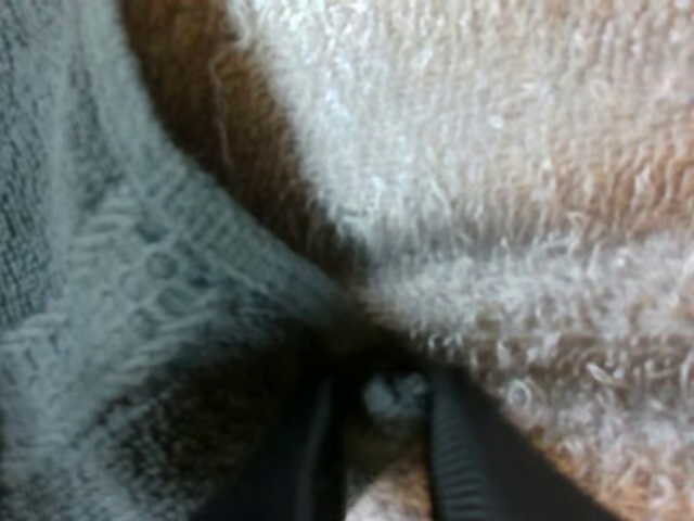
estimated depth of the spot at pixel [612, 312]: 11.8 centimetres
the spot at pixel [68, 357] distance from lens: 13.4 centimetres
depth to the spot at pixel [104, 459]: 13.5 centimetres
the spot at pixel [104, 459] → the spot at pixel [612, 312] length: 10.3 centimetres
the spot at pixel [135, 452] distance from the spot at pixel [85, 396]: 1.5 centimetres
